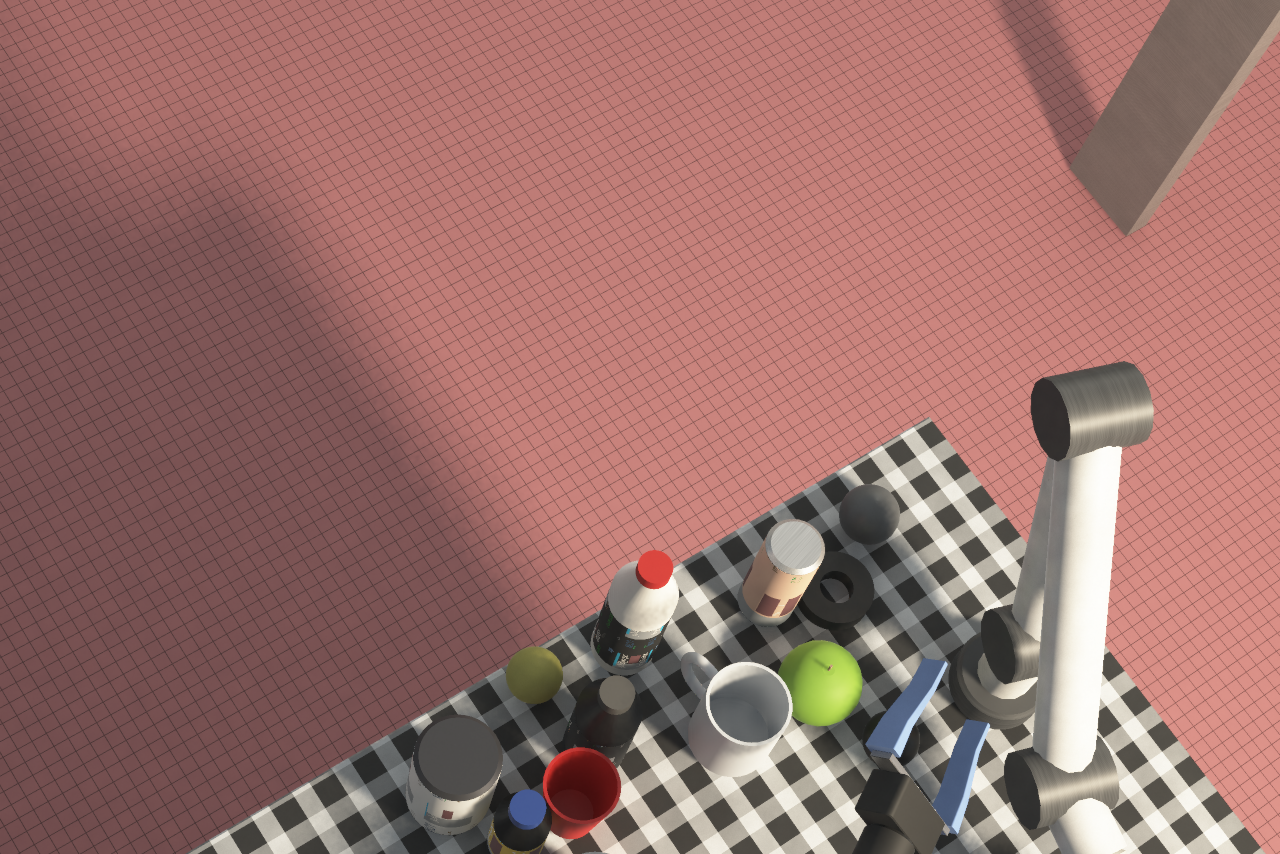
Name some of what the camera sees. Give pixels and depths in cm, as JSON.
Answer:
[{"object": "bottle", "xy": [605, 718], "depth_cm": 184.8}]

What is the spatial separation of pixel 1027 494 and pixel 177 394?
1.201m

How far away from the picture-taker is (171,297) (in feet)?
10.146

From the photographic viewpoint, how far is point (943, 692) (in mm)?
2036

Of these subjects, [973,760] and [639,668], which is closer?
[973,760]

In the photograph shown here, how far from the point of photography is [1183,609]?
3124mm

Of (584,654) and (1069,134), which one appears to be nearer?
(584,654)

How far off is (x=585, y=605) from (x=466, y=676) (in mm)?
191

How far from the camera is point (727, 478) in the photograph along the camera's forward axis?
10.180ft

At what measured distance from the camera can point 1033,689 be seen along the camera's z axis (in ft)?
6.604

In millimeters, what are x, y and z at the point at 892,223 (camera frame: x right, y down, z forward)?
(379, -306, 3334)

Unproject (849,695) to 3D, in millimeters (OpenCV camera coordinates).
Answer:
(185, 237, 1955)

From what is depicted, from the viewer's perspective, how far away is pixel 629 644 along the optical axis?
6.318 ft

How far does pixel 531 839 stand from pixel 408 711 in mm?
1078

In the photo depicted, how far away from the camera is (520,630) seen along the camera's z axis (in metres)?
2.955

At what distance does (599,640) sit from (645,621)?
9.7 centimetres

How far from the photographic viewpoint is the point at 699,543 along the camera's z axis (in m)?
3.052
